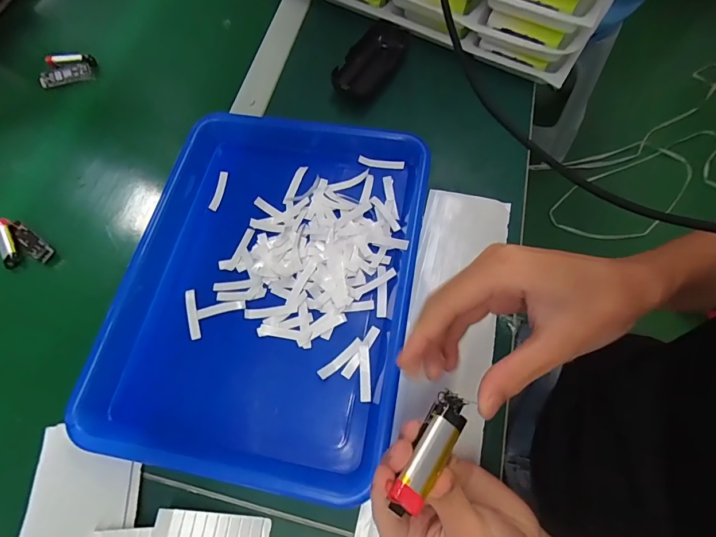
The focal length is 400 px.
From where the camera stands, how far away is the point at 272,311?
35.7 cm

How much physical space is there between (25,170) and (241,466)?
2.089 ft

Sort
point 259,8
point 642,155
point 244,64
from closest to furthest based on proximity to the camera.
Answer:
1. point 259,8
2. point 244,64
3. point 642,155

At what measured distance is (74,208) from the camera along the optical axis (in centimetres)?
68.4

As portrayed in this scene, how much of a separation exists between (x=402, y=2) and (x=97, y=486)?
56.4cm

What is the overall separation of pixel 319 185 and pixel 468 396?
0.24m

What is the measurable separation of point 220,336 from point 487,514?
0.24 meters

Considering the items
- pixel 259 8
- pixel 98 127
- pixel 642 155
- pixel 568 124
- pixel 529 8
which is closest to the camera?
pixel 529 8

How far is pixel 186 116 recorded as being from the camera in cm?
72.3

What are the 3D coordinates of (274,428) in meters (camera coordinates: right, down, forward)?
(-0.066, 0.127, 0.320)

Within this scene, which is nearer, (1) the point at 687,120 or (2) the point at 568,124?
(2) the point at 568,124

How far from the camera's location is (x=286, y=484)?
0.932 feet

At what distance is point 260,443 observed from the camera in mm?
312

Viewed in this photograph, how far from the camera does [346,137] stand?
410 mm

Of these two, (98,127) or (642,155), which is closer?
(98,127)

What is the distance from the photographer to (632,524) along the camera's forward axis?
1.421 feet

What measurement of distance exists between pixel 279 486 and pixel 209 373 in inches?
4.41

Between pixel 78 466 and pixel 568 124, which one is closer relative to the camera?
pixel 78 466

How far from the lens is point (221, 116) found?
41.7 cm

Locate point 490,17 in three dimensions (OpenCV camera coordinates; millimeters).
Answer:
(143, -271, 434)

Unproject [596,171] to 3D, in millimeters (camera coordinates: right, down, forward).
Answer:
(791, -321, 1334)

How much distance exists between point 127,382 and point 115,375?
0.01 m

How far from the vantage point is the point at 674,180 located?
1346mm
